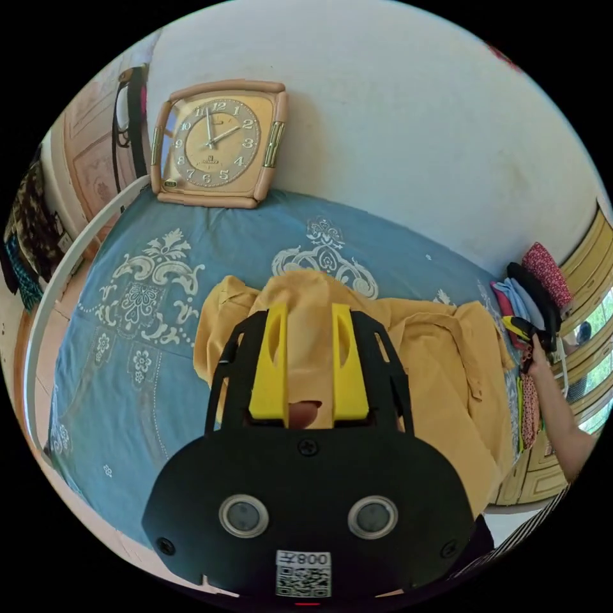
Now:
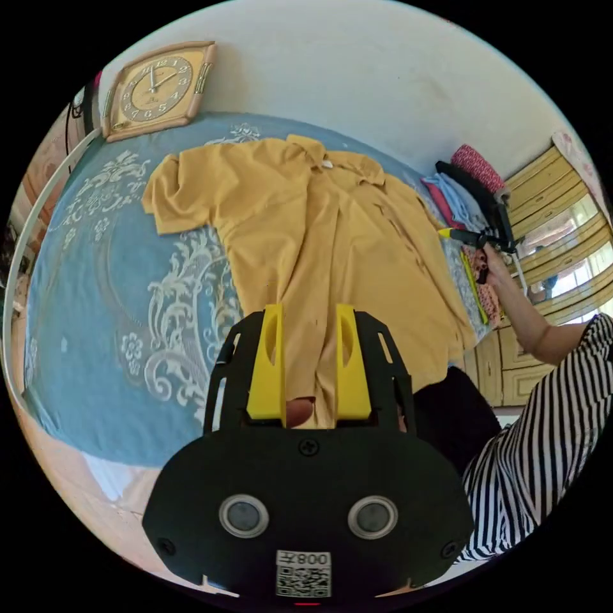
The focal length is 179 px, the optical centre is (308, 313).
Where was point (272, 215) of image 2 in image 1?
hidden
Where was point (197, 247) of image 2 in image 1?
hidden
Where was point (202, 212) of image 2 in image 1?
hidden
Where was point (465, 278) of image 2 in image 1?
[516, 412]
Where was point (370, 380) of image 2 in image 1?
on the gripper
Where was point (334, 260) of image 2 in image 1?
hidden
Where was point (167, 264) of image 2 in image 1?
hidden
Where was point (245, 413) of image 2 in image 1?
on the gripper
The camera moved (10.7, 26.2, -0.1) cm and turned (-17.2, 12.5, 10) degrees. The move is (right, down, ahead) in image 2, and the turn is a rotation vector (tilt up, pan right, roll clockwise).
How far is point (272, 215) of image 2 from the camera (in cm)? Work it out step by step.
In image 1: hidden, so can't triangulate
Depth ≈ 31.8 cm
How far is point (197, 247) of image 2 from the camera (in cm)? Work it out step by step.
In image 1: hidden, so can't triangulate
Depth ≈ 26.0 cm
